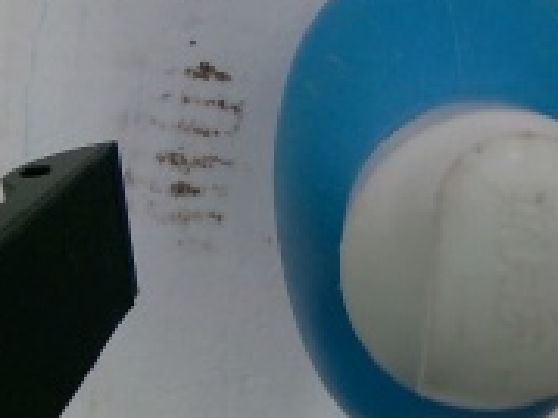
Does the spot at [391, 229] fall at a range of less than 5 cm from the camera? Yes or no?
no
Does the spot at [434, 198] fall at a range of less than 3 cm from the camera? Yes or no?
no
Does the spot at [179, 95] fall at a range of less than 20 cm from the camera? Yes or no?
no
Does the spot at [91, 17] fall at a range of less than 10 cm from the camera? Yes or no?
no
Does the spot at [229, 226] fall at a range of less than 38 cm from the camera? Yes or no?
yes
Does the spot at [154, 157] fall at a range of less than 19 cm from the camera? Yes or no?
no
